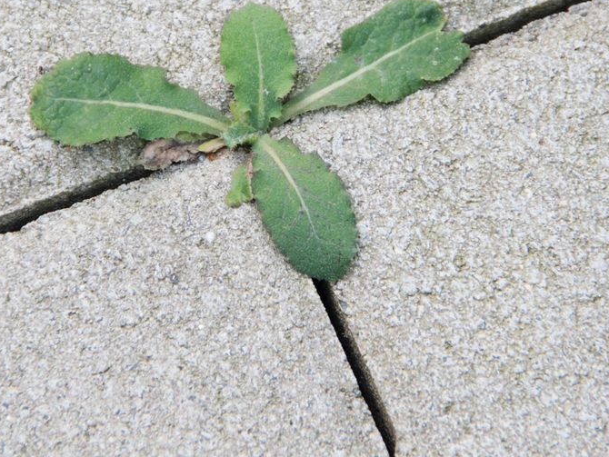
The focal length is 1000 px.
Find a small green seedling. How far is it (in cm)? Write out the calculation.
Position in the image: (255, 110)
Edge pixels: (39, 124), (465, 58)
Size in the image = √((465 - 39)² + (124 - 58)²) = 431 px
True size ≈ 9.3 cm
Distance from the camera = focal length · true size / size in the image = 1000 · 9.3 / 431 = 21.6 cm
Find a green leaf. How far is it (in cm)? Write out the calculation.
Position in the image: (117, 102)
Edge pixels: (34, 93), (226, 121)
Size in the image = √((226 - 34)² + (121 - 93)²) = 194 px
True size ≈ 4.2 cm
Distance from the camera = focal length · true size / size in the image = 1000 · 4.2 / 194 = 21.6 cm
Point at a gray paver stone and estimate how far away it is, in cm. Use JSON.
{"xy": [104, 340], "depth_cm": 20.5}
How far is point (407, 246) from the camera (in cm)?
20.8
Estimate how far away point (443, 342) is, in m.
0.203
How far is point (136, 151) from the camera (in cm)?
21.8
